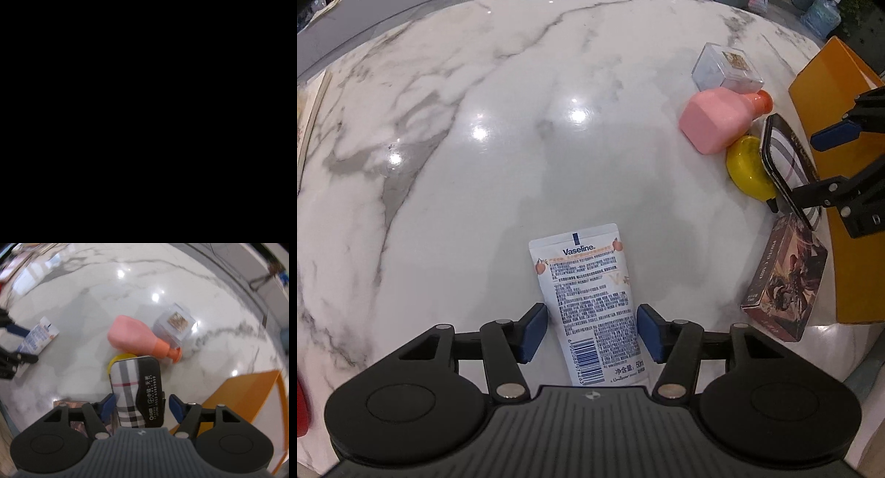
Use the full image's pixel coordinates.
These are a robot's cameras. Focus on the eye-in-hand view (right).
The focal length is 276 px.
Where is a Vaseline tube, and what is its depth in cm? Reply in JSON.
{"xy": [592, 305], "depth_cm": 14.2}
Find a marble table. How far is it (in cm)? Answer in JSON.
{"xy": [480, 183], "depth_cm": 17.8}
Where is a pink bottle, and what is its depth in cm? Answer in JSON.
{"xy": [716, 120], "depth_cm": 16.4}
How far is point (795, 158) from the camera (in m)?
0.164
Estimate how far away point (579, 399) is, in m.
0.056
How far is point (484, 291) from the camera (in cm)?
16.3
